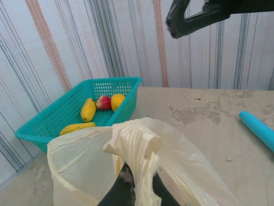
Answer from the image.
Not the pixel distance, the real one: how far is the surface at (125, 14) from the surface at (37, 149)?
618 mm

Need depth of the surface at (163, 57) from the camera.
737 mm, roughly.

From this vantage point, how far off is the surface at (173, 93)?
Roughly 681 mm.

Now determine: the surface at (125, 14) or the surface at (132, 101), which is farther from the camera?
The surface at (125, 14) is the farther one.

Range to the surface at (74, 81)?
658 mm from the camera.

